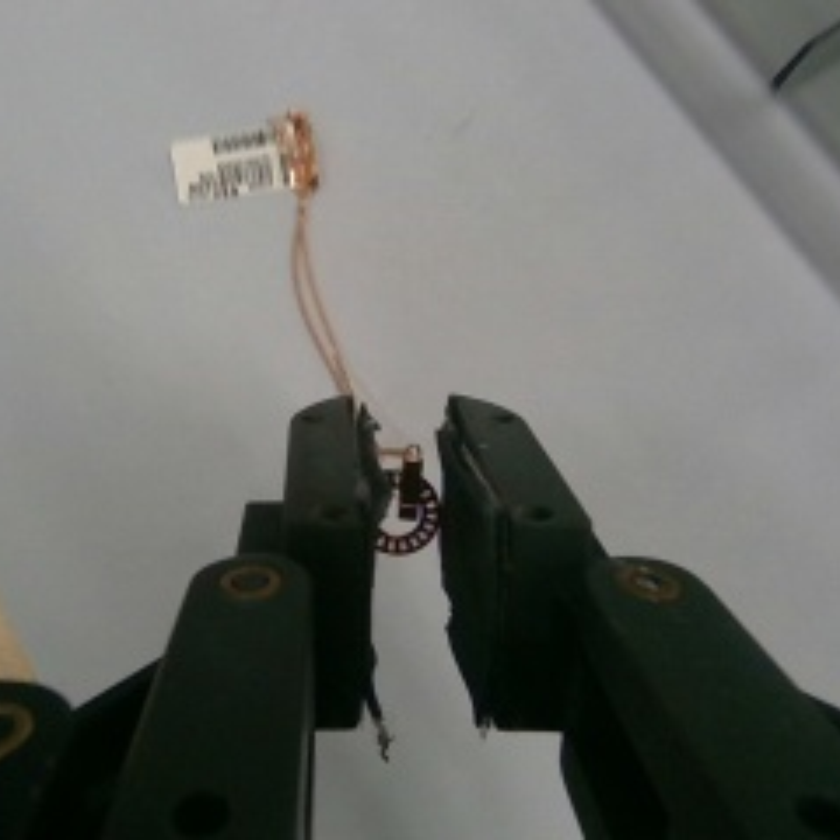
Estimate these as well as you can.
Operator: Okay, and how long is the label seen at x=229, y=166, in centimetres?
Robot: 2.6cm.
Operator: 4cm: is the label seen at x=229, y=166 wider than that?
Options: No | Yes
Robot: No
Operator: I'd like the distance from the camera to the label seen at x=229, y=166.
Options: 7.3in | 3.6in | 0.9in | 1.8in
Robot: 7.3in
